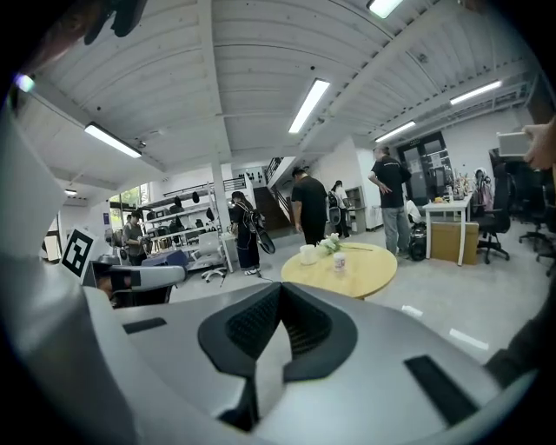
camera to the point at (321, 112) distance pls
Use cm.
I'd estimate 223.6 cm.

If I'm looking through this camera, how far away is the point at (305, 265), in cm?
69.5 cm or so.

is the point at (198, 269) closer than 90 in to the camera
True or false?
false

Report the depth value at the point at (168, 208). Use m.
Close to 2.590 m.

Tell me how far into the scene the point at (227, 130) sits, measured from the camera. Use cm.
231.5 cm or so.

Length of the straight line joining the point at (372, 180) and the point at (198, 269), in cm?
Estimated: 391.6 cm.

